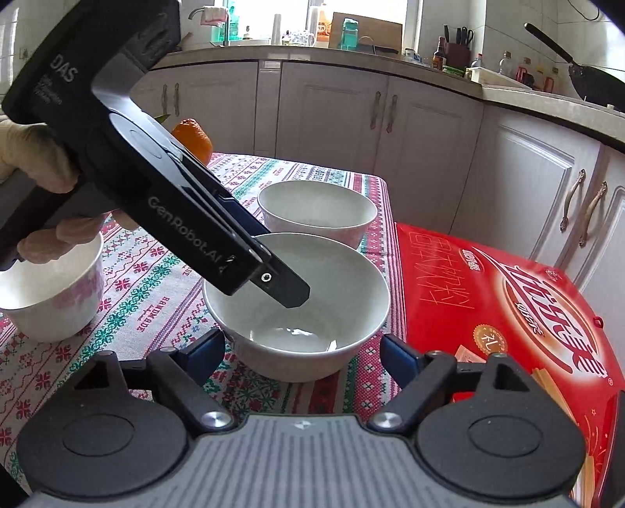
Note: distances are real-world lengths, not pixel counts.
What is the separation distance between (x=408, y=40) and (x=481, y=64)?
44.9cm

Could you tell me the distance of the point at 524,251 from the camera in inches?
22.72

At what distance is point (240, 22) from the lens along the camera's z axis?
114.5cm

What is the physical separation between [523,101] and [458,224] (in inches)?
23.64

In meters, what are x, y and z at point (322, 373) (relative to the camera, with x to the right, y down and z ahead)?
(0.010, 0.051, 0.135)

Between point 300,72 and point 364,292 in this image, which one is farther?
point 300,72

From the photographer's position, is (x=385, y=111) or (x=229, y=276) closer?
(x=229, y=276)

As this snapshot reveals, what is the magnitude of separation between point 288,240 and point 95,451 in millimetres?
174

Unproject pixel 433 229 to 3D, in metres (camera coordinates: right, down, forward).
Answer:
(0.546, -0.164, 1.124)

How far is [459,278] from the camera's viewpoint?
294 mm

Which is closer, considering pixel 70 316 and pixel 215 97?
pixel 70 316

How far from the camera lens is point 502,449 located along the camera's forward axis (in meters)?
0.037

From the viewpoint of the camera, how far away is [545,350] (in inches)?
8.30

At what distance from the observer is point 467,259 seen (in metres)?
0.329

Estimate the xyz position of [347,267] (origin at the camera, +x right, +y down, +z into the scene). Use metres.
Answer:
(0.029, -0.001, 0.189)

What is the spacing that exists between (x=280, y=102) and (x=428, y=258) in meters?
0.882

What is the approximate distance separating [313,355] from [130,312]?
16.2cm

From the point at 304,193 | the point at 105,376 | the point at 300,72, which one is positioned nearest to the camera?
the point at 105,376

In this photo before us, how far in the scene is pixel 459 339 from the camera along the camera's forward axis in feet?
0.734

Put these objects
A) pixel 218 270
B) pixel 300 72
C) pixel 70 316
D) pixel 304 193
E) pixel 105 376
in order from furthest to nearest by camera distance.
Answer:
pixel 300 72, pixel 304 193, pixel 70 316, pixel 218 270, pixel 105 376

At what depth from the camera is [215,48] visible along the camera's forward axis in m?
0.803

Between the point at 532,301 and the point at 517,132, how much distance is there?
25.29 inches

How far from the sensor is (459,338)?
0.225 m
